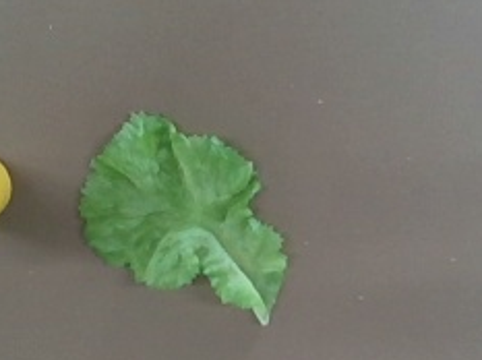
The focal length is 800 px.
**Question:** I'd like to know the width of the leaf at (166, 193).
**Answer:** 5.6 inches

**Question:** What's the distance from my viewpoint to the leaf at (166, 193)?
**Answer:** 21.8 inches

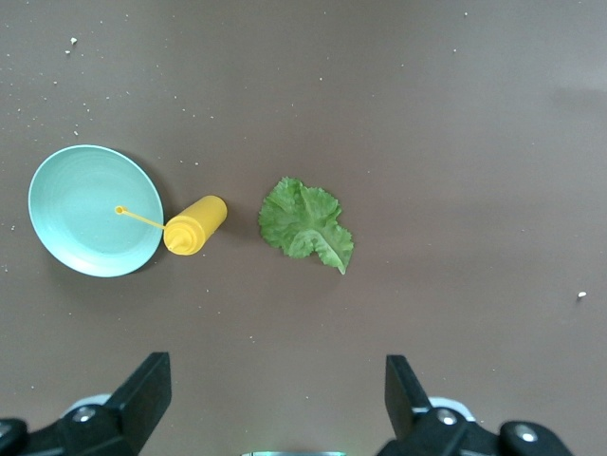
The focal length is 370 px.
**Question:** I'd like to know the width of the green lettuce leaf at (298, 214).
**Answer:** 5.6 inches

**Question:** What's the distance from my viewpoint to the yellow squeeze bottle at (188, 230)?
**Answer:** 16.3 inches

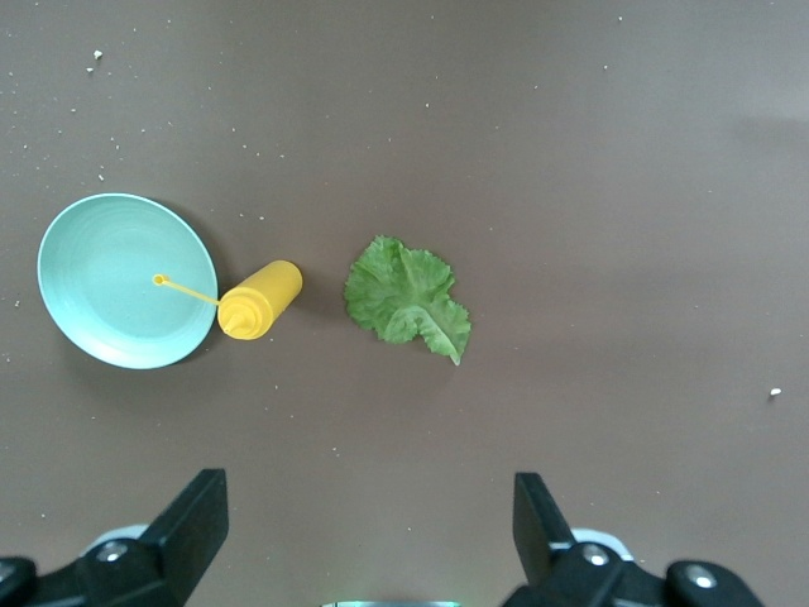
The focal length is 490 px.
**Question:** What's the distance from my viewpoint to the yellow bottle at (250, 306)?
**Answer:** 16.2 inches

